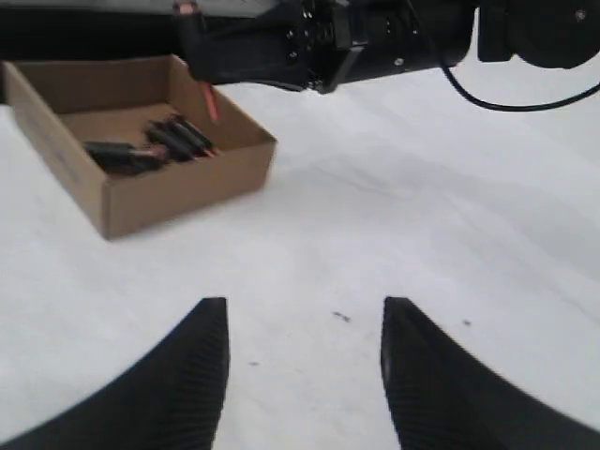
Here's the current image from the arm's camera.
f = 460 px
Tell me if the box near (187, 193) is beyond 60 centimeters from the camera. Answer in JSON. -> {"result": false}
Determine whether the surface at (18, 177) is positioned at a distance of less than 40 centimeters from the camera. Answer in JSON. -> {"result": true}
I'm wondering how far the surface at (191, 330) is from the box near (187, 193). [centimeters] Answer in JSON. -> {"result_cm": 26.4}
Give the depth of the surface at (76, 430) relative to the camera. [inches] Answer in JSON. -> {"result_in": 2.5}
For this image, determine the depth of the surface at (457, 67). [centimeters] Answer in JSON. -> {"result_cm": 77.0}
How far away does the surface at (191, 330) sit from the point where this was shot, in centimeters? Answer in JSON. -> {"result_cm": 9.6}
